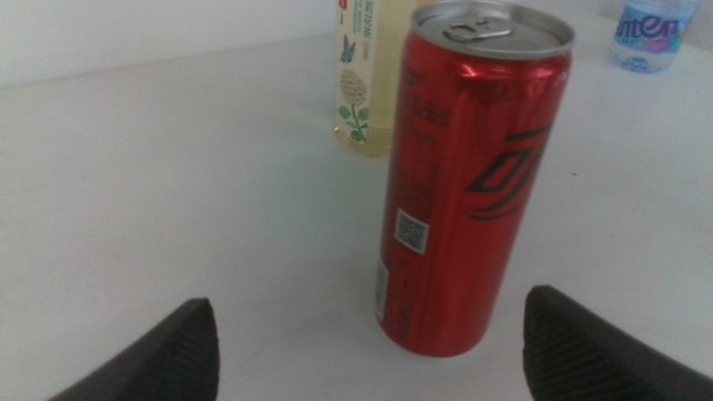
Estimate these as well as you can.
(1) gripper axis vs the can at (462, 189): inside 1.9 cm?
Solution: No
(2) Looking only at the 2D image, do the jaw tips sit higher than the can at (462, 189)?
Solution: No
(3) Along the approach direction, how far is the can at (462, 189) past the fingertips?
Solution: 63 mm
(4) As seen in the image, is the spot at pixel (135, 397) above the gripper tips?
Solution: No
